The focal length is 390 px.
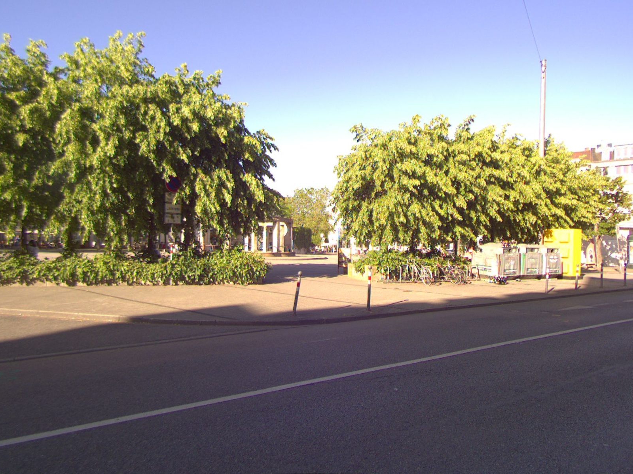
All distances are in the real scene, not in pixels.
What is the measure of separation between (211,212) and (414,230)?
826 centimetres

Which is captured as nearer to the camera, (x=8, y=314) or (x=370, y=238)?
(x=8, y=314)

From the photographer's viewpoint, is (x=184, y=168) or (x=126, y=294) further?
(x=184, y=168)

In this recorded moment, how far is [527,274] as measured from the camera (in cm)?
1818

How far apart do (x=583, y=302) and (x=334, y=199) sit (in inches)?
401

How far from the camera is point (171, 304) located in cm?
930

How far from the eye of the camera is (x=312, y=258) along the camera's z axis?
29.5 meters

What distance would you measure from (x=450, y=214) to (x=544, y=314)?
28.6ft

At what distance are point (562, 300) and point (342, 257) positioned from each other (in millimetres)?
9478

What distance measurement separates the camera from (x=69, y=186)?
40.1ft

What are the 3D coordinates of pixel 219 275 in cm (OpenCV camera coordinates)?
(-344, 131, 1385)

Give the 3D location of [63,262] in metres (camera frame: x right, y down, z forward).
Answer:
(-8.18, 0.78, 12.55)

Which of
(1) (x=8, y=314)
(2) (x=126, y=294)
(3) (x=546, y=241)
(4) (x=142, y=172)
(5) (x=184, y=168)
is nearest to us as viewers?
(1) (x=8, y=314)

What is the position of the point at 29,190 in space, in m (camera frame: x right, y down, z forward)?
(-8.76, -1.36, 11.86)

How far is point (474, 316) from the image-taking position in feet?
28.3

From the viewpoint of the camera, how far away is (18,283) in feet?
40.7

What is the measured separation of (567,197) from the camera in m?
19.8

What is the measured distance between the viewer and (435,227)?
1572 cm

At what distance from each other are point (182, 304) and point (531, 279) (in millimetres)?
14733

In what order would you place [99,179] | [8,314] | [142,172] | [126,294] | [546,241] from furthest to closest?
[546,241] → [142,172] → [99,179] → [126,294] → [8,314]

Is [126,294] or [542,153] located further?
[542,153]

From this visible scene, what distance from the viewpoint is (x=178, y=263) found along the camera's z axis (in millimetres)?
13424

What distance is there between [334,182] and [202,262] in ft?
24.8
